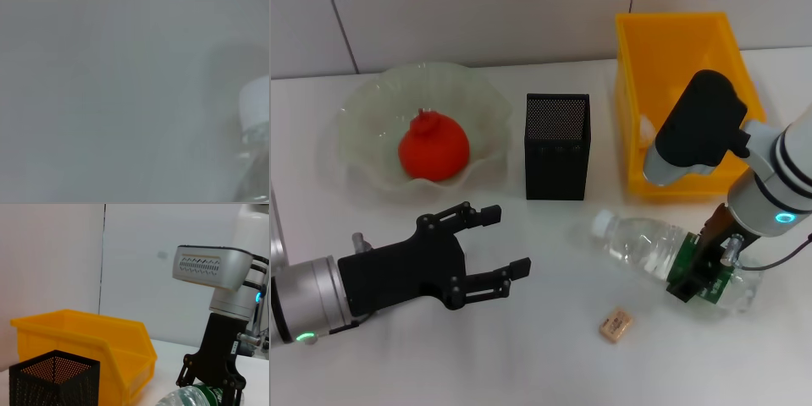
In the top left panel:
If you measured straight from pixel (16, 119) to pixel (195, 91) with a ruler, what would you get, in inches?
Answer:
The segment joining pixel (16, 119) and pixel (195, 91) has a length of 2.9 inches.
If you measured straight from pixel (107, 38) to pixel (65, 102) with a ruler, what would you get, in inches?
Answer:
The segment joining pixel (107, 38) and pixel (65, 102) has a length of 1.3 inches.
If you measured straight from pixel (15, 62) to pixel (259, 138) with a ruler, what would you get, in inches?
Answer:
The segment joining pixel (15, 62) and pixel (259, 138) has a length of 4.1 inches.
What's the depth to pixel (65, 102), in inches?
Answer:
Pixel (65, 102) lies at roughly 8.6 inches from the camera.
